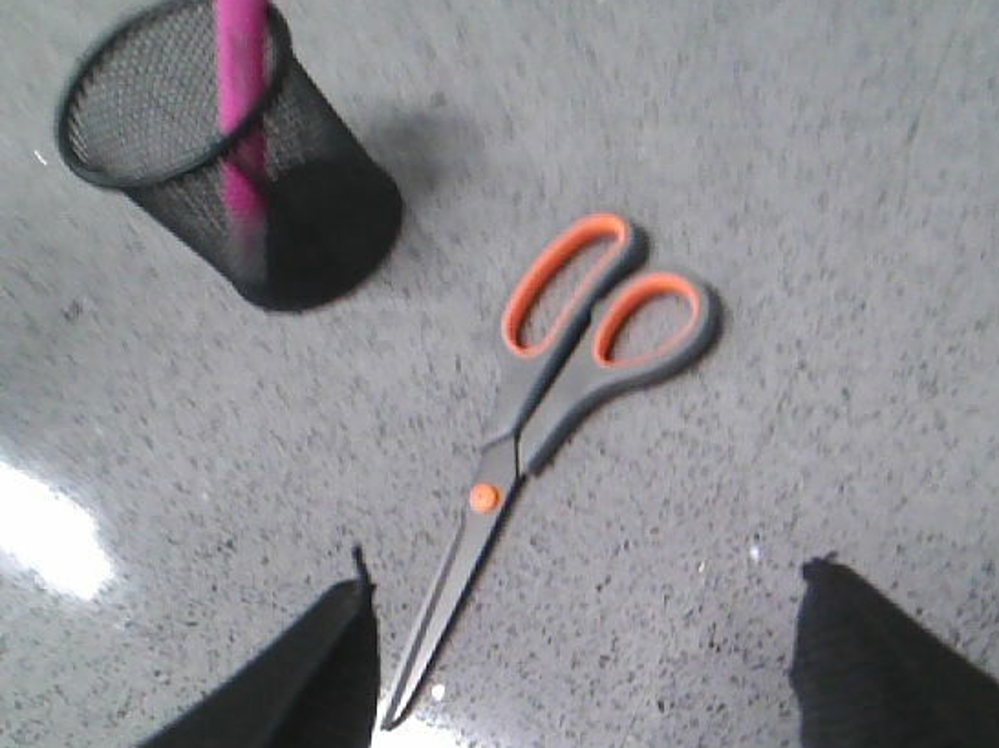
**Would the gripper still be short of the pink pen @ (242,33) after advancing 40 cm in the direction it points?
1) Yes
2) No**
2)

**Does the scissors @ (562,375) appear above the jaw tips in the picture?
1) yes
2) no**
1)

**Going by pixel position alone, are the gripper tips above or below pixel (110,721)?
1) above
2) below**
1)

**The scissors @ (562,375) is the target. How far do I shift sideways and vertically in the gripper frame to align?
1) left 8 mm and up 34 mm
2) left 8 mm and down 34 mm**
2)

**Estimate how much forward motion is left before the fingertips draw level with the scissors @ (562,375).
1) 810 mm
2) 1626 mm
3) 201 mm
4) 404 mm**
3)

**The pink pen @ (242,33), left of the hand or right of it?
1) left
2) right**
1)

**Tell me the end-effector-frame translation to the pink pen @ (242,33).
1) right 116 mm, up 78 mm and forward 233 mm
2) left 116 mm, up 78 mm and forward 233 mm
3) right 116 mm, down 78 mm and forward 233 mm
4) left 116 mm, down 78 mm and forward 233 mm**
2)

